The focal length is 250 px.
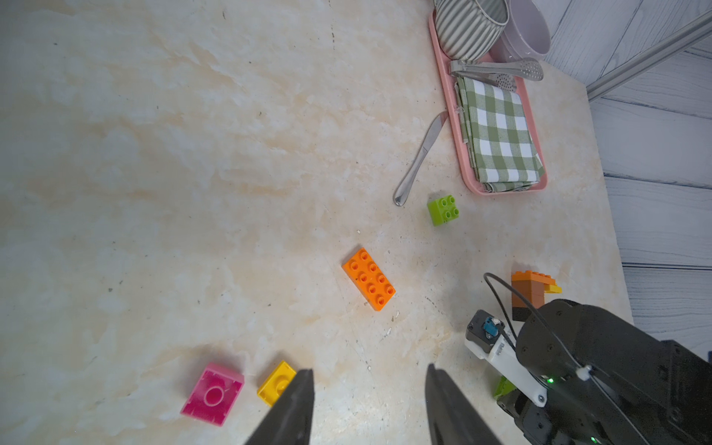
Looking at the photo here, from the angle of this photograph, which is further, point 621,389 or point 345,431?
point 345,431

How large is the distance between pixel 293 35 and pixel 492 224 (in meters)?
0.372

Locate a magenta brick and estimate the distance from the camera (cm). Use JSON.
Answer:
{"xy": [212, 394], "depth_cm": 19.3}

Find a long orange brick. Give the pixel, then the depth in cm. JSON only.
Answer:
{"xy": [369, 279], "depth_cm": 27.8}

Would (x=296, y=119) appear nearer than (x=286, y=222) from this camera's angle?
No

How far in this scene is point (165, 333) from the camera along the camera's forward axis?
200mm

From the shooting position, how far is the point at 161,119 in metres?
0.224

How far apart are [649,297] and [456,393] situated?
76.9 centimetres

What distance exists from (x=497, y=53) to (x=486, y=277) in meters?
0.360

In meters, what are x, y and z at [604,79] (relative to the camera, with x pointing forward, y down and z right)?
(0.627, -0.371, 0.602)

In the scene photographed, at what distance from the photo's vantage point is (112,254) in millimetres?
194

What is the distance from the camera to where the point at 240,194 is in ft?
0.798

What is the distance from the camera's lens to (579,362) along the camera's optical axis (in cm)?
15.7

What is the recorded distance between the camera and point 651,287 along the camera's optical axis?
54.8cm

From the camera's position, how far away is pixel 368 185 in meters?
0.311

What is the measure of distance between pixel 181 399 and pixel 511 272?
1.433ft

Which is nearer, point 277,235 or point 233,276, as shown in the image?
point 233,276

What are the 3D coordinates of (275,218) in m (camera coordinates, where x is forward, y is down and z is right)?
(0.254, -0.016, -0.091)

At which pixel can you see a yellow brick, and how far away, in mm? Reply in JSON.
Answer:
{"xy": [275, 382], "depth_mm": 221}

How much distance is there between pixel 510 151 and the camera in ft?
1.393
